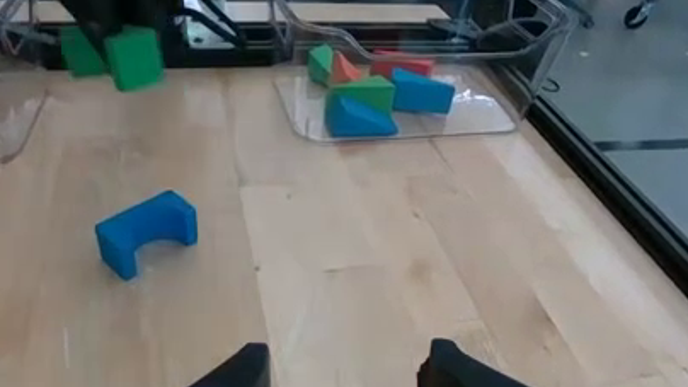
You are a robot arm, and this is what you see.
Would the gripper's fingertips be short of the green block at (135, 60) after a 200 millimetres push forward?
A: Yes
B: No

A

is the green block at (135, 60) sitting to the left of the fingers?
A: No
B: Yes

B

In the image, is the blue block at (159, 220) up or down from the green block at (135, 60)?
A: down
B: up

A

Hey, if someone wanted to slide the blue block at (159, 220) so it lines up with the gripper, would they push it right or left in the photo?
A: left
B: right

B

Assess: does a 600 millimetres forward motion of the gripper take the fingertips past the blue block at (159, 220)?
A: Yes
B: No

A

